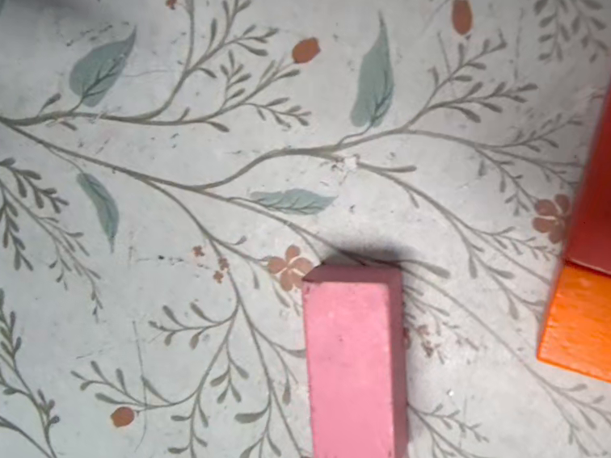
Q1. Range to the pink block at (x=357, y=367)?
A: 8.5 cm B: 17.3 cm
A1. B

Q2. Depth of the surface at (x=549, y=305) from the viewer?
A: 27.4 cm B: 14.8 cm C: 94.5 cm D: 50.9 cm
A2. B

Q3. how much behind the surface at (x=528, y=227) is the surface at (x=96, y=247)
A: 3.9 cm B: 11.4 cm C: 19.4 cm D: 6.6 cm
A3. D

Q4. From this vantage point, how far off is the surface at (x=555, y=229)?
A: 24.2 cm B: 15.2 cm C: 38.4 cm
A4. B

